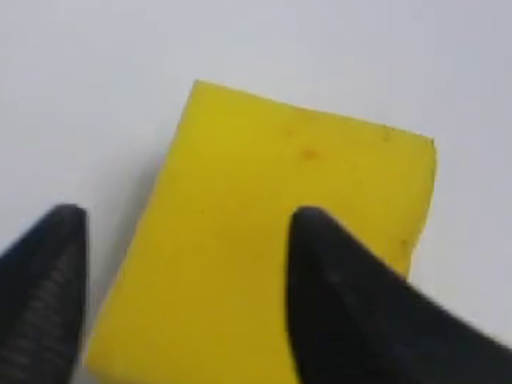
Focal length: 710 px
Q: Please check if the fingers are aligned to the sponge at (188, 348) within 3.9 centimeters. (Y/N)
A: N
Q: what's the forward distance to the sponge at (188, 348) from the fingertips along the gripper's axis
A: 9.2 centimeters
